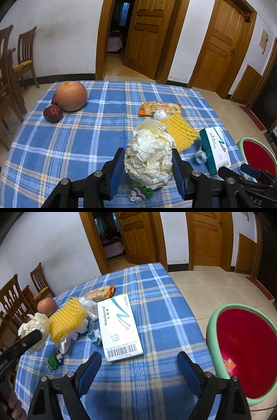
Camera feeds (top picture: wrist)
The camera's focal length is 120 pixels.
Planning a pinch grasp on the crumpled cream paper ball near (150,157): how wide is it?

1.6 inches.

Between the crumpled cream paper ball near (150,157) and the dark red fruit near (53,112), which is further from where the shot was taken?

The dark red fruit.

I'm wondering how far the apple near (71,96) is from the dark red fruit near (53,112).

2.1 inches.

